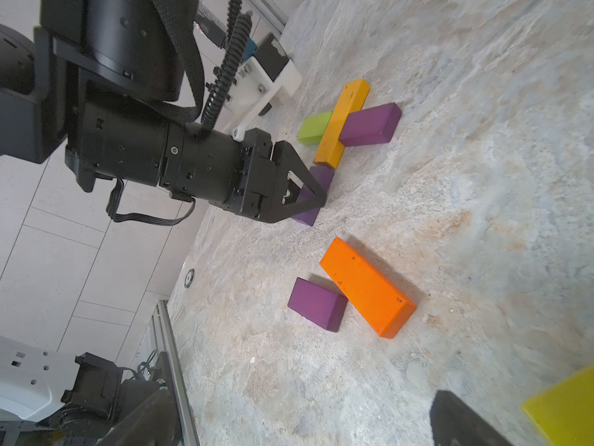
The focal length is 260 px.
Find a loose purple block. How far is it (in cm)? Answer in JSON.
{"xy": [318, 304], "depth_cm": 23.1}
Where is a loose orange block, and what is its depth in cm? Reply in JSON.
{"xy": [367, 285], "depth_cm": 19.6}
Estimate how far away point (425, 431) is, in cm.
15.2
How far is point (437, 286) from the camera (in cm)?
17.2
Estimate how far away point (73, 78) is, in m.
0.172
